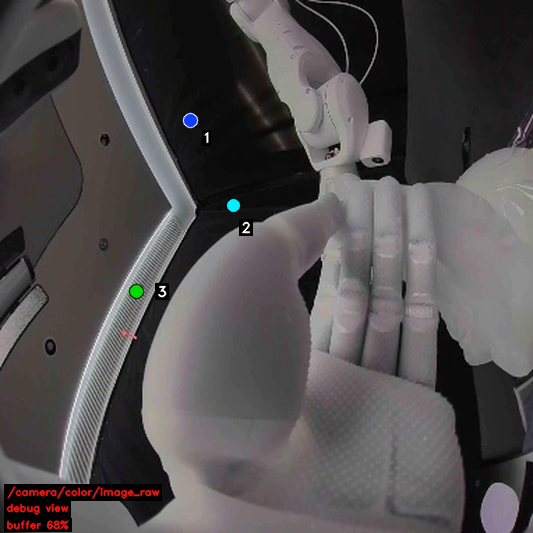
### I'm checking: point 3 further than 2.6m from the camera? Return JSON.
{"result": false}

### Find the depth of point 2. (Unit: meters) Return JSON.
{"result_m": 1.44}

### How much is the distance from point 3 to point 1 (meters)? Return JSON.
{"result_m": 1.04}

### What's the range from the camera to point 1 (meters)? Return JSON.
{"result_m": 1.17}

